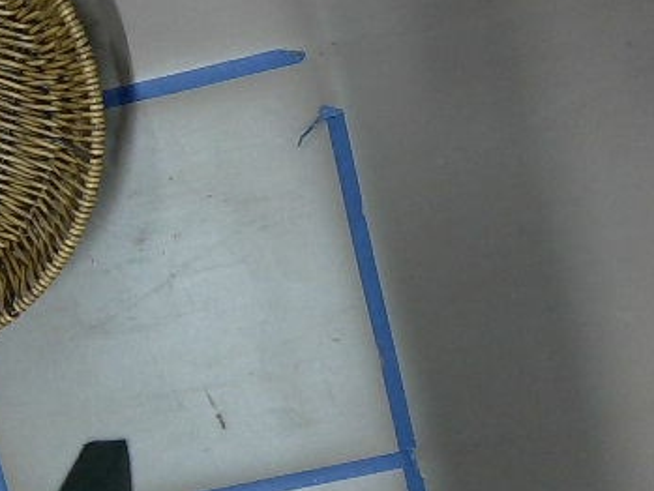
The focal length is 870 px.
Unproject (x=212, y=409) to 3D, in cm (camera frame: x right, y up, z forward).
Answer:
(-6.4, -9.1, 49.1)

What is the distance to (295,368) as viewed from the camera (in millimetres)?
487

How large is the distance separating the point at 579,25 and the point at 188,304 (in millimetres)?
257

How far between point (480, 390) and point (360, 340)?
0.238 ft

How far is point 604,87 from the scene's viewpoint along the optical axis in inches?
17.97

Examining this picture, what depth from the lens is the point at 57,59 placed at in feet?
1.430

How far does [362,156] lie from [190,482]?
20.9 cm

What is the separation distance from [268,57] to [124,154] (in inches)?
3.69

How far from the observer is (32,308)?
47.9 cm

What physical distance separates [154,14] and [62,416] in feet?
0.752

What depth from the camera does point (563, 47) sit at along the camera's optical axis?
45.2 cm

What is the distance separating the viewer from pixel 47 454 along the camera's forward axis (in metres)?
0.496

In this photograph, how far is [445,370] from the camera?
1.598 ft

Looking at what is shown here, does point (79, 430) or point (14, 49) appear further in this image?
point (79, 430)

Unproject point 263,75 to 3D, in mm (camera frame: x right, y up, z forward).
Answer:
(-34, 90, 454)

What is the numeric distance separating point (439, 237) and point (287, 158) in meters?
0.093

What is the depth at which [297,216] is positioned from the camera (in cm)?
46.9

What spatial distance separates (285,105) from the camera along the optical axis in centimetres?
45.7

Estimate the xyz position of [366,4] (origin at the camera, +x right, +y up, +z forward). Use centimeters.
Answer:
(2.1, 12.6, 44.6)

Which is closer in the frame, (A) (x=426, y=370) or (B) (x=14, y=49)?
(B) (x=14, y=49)

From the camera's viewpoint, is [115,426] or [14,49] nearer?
[14,49]
